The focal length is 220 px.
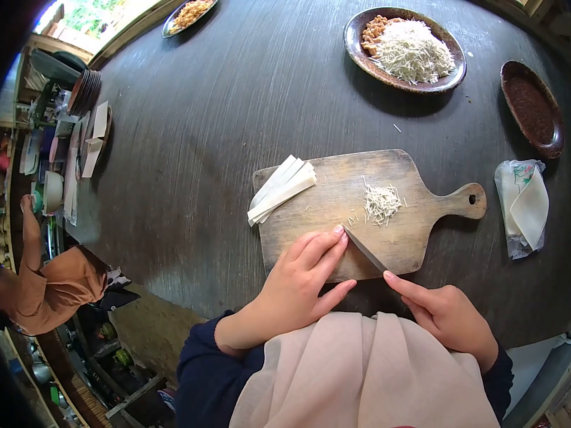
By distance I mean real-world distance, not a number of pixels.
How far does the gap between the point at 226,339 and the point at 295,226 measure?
185 millimetres

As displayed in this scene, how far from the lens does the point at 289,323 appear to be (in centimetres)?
21.4

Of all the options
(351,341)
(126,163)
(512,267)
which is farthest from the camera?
(126,163)

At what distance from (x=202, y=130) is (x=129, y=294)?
91.6cm

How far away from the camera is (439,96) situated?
22.5 cm

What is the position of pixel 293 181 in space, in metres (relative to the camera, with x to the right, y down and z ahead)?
(0.010, -0.041, 0.274)

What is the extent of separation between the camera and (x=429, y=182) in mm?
241

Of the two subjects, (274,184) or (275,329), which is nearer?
(275,329)

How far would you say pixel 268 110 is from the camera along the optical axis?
0.303 meters

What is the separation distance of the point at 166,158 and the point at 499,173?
0.556 m

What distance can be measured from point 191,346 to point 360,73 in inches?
19.62

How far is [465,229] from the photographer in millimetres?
228

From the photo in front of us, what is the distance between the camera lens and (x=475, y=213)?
0.687ft

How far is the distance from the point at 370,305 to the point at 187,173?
354mm

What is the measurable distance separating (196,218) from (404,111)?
1.165ft

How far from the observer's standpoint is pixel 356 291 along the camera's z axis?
0.275 meters

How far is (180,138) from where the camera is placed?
0.350 metres

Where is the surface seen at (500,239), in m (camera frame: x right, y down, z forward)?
(0.318, 0.035, 0.205)

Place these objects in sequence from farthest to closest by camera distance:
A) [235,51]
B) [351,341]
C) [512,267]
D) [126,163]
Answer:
1. [126,163]
2. [235,51]
3. [512,267]
4. [351,341]

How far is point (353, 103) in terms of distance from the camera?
0.268 meters

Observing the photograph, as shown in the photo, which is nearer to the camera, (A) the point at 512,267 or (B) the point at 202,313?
(A) the point at 512,267

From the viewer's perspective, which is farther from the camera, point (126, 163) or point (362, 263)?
point (126, 163)

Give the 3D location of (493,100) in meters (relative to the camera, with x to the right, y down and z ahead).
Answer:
(0.326, -0.193, 0.193)
